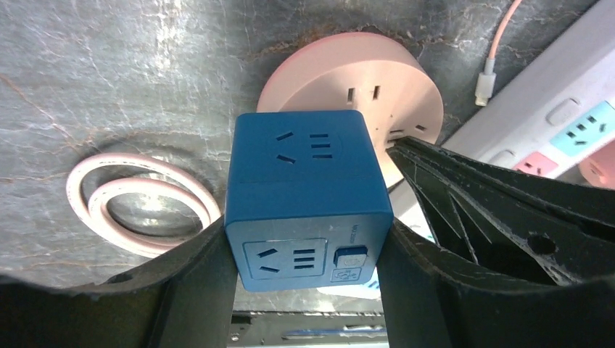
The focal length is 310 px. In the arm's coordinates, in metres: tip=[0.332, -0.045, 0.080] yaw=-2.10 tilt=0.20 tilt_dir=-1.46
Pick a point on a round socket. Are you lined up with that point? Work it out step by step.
Round socket: pixel (355, 72)
Spot straight below the gripper: (308, 214)
Gap right in the picture ≈ 0.027 m
Gap up in the picture ≈ 0.054 m
Picture right, in the arm's axes = (cos(yaw), sin(yaw)) = (cos(-2.10), sin(-2.10)) = (-0.505, -0.863)
Picture up, in the arm's axes = (-sin(yaw), cos(yaw)) = (0.863, -0.505)
Move = gap right · picture right + gap up · picture up = 0.027 · (-0.505, -0.863) + 0.054 · (0.863, -0.505) = (0.033, -0.051) m
Target = tip + move = (0.332, -0.045) + (0.033, -0.051) = (0.365, -0.096) m
Length of the move = √(0.033² + (-0.051)²) = 0.061 m
Lined up (within 0.02 m)? 0.061 ≥ 0.02, so no
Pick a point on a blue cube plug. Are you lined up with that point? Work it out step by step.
Blue cube plug: pixel (308, 219)
Spot straight below the gripper: (308, 214)
Gap right in the picture ≈ -0.004 m
Gap up in the picture ≈ 0.034 m
Picture right, in the arm's axes = (cos(yaw), sin(yaw)) = (cos(-2.10), sin(-2.10)) = (-0.505, -0.863)
Picture up, in the arm's axes = (-sin(yaw), cos(yaw)) = (0.863, -0.505)
Move = gap right · picture right + gap up · picture up = -0.004 · (-0.505, -0.863) + 0.034 · (0.863, -0.505) = (0.031, -0.014) m
Target = tip + move = (0.332, -0.045) + (0.031, -0.014) = (0.363, -0.059) m
Length of the move = √(0.031² + (-0.014)²) = 0.034 m
Lined up (within 0.02 m)? 0.034 ≥ 0.02, so no
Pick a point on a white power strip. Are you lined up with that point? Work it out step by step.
White power strip: pixel (564, 83)
Spot straight below the gripper: (308, 214)
Gap right in the picture ≈ 0.145 m
Gap up in the picture ≈ 0.037 m
Picture right, in the arm's axes = (cos(yaw), sin(yaw)) = (cos(-2.10), sin(-2.10)) = (-0.505, -0.863)
Picture up, in the arm's axes = (-sin(yaw), cos(yaw)) = (0.863, -0.505)
Move = gap right · picture right + gap up · picture up = 0.145 · (-0.505, -0.863) + 0.037 · (0.863, -0.505) = (-0.041, -0.144) m
Target = tip + move = (0.332, -0.045) + (-0.041, -0.144) = (0.291, -0.189) m
Length of the move = √((-0.041)² + (-0.144)²) = 0.150 m
Lined up (within 0.02 m)? 0.150 ≥ 0.02, so no
